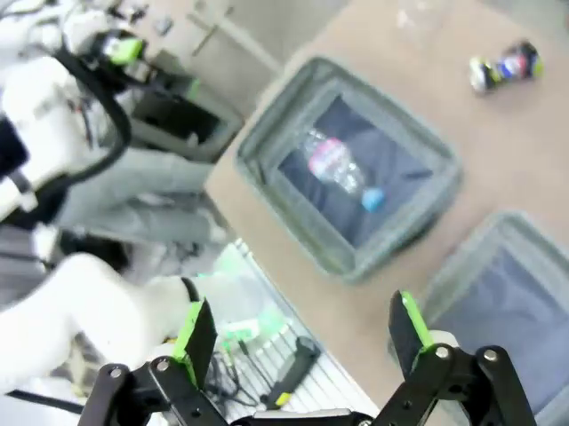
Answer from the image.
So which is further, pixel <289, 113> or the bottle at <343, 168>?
That would be pixel <289, 113>.
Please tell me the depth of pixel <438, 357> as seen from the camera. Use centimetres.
Roughly 9.0 cm from the viewpoint.
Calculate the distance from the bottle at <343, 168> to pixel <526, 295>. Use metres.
My estimate is 0.302 m.
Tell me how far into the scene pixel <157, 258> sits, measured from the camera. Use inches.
Estimated at 81.5 in.
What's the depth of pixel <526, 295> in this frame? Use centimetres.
The depth is 31.5 cm.
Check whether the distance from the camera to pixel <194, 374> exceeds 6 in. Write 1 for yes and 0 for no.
0
